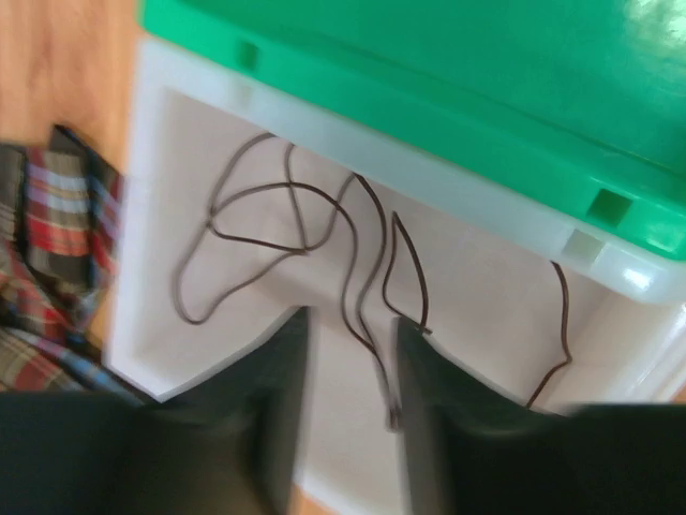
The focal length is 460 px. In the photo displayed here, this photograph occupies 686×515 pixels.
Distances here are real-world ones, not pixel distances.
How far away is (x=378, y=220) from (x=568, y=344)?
92mm

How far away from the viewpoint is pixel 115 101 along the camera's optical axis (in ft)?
0.776

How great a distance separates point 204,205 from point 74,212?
0.132 m

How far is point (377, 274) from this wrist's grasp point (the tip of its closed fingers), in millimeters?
59

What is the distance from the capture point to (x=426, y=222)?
189 mm

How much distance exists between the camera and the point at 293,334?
0.386 feet

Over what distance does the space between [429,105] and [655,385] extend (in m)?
0.110

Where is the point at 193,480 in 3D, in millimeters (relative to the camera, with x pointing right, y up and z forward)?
(-15, -23, 47)

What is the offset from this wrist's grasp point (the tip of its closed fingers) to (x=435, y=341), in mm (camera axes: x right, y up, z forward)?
(38, -17, 55)

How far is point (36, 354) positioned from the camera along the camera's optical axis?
28.2 cm

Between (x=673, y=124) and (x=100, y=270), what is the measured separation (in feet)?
0.927

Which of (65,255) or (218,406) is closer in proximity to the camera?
(218,406)

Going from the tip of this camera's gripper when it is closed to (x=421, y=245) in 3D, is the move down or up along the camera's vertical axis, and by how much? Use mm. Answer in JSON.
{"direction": "up", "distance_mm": 25}

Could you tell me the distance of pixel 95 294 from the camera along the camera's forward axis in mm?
278

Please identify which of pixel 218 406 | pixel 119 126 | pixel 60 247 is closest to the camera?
pixel 218 406

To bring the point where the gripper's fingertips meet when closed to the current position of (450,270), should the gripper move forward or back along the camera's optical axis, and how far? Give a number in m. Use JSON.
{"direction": "forward", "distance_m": 0.043}

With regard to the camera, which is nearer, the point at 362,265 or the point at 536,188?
the point at 536,188

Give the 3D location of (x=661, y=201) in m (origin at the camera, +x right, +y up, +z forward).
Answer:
(0.062, 0.011, 0.088)

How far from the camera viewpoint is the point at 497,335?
192mm

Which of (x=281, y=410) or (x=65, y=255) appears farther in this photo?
(x=65, y=255)

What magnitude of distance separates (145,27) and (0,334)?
0.258 meters

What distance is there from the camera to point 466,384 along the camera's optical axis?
0.285 ft

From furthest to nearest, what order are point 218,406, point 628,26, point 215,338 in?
point 215,338 → point 628,26 → point 218,406

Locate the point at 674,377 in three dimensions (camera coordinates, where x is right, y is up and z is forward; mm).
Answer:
(101, -36, 137)

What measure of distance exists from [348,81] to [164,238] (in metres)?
0.087

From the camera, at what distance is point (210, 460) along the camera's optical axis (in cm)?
5.0

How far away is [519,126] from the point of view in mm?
120
